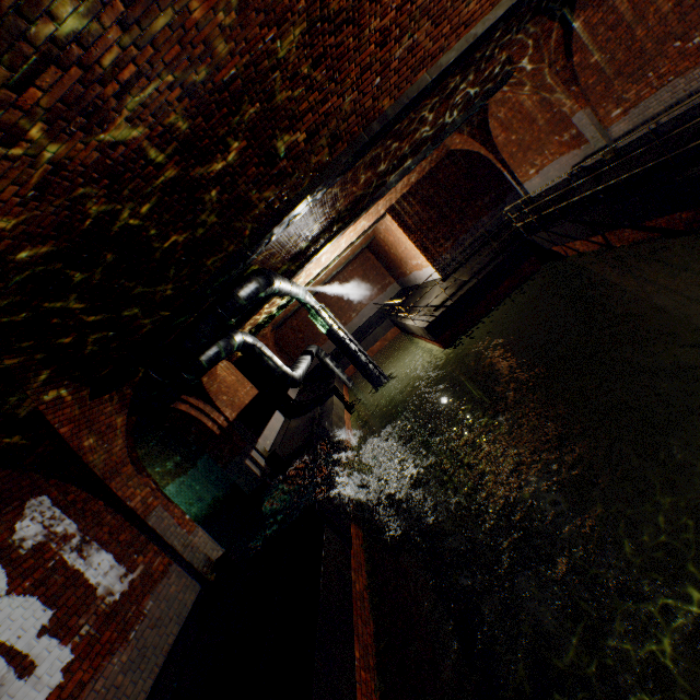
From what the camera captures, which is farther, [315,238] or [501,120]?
[501,120]

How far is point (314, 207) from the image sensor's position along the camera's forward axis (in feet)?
26.1

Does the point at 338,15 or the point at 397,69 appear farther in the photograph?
the point at 397,69

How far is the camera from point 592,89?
963 centimetres

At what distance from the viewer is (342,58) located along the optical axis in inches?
153

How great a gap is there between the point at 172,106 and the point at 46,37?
119cm

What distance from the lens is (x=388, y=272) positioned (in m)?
24.8

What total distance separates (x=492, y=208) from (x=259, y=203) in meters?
13.2

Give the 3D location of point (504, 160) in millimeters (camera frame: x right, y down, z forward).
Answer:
(6443, -7900, 14570)

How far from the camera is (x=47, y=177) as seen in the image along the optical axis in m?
2.42

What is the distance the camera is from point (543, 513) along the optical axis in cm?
977

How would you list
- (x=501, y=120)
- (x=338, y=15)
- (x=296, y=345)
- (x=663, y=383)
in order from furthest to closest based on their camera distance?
(x=296, y=345) → (x=501, y=120) → (x=663, y=383) → (x=338, y=15)

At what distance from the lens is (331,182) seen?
5656 mm

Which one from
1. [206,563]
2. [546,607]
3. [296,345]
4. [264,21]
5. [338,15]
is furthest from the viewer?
[296,345]

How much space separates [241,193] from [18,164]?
2585 mm

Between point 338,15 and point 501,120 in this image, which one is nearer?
point 338,15

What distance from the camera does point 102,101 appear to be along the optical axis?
2.24 m

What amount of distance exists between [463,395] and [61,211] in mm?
16621

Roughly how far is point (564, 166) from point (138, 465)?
51.1 ft

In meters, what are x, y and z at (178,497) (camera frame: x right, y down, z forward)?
(-5.49, 4.72, 11.23)

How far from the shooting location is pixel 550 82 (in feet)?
32.8

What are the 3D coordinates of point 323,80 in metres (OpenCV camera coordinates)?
(-0.30, -3.03, 3.94)

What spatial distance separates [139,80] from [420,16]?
3702mm
